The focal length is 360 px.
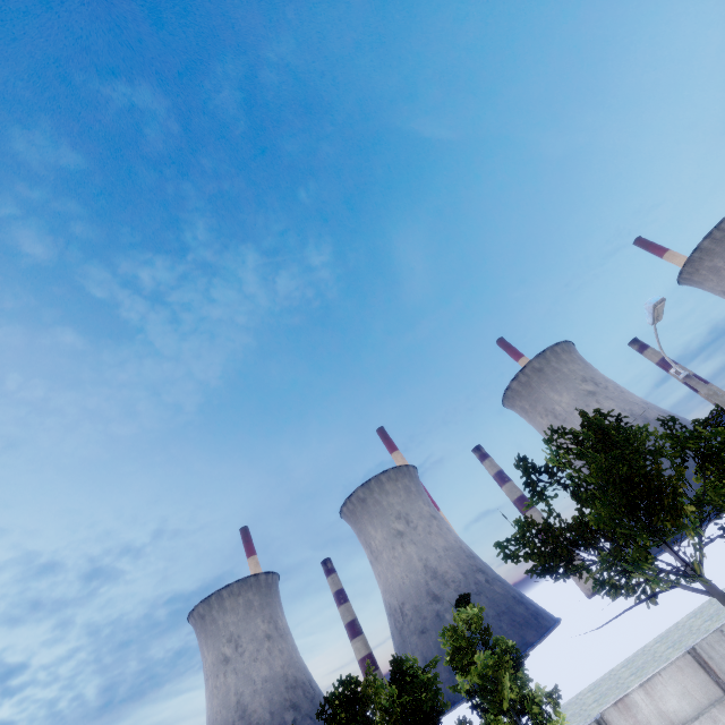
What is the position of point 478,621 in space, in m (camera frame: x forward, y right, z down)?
(15.02, 4.81, 10.73)

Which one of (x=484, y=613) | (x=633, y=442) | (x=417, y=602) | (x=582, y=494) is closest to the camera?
(x=633, y=442)

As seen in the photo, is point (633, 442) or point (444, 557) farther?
point (444, 557)

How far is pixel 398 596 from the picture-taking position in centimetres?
7819

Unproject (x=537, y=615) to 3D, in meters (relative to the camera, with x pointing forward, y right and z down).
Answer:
(70.81, 34.19, 49.46)

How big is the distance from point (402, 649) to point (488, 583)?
862 inches

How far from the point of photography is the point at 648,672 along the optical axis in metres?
22.5

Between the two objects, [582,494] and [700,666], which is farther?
[582,494]

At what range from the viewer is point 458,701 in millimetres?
60562

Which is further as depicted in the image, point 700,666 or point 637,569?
point 637,569

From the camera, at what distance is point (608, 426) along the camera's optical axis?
46.1ft

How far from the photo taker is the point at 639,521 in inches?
438

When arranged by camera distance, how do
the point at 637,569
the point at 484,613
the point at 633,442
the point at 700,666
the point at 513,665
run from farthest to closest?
the point at 484,613 → the point at 513,665 → the point at 633,442 → the point at 637,569 → the point at 700,666

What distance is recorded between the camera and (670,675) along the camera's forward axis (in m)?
9.18

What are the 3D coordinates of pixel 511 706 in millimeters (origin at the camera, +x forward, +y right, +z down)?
(14258, 5859, 13523)

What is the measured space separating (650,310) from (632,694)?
10117 millimetres

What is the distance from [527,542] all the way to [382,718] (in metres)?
8.72

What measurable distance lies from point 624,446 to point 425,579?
249ft

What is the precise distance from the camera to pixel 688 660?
9.19 metres

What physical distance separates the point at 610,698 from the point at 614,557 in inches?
662

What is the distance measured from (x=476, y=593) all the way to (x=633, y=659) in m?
53.3

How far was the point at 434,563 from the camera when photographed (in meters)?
78.6

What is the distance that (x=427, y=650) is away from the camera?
224 feet
